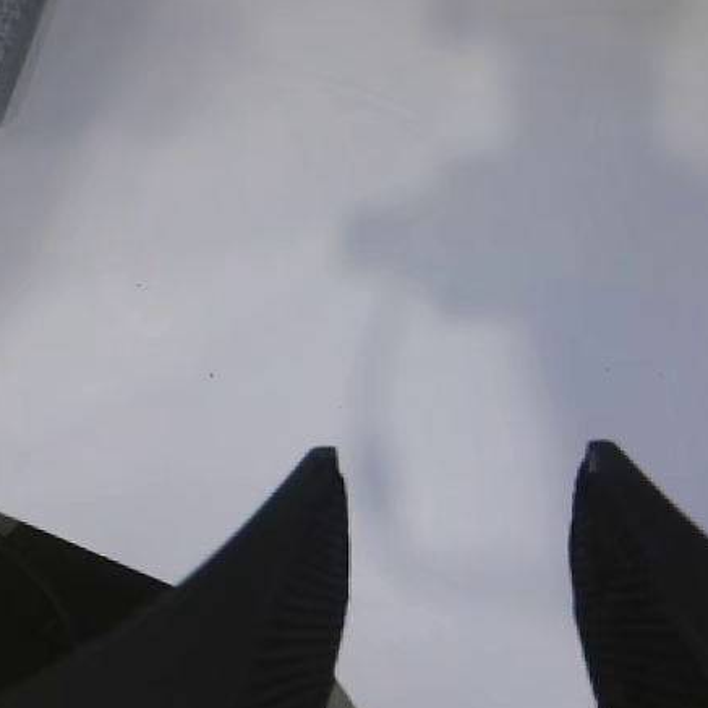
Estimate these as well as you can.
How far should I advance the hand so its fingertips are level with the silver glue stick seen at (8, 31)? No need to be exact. 246 mm
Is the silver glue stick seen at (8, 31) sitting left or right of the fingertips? left
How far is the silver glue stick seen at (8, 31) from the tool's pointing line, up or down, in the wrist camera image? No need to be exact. 37 mm up
